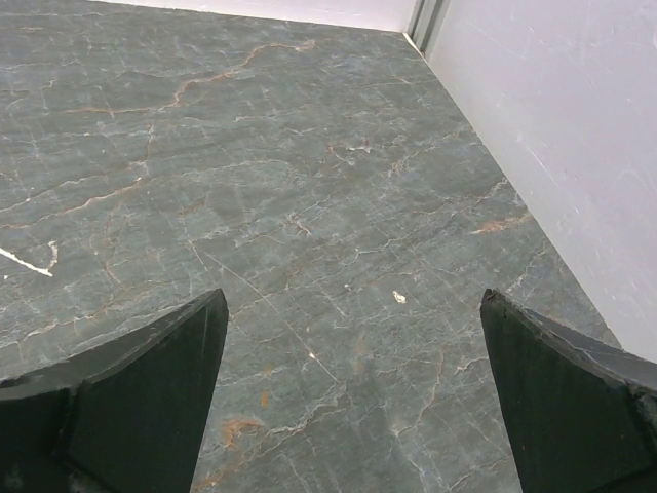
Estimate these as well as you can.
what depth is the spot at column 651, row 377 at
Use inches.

2.8

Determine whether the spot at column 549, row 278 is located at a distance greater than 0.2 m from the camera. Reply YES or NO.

YES.

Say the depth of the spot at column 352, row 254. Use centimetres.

29.9

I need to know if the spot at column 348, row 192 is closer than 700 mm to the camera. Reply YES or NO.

YES.

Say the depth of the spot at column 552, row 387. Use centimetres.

9.2

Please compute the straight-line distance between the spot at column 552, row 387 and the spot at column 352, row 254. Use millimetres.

211

